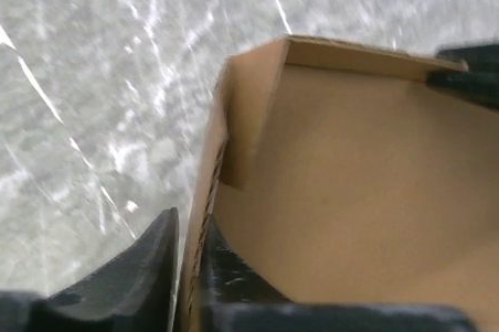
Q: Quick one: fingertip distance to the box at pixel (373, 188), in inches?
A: 2.7
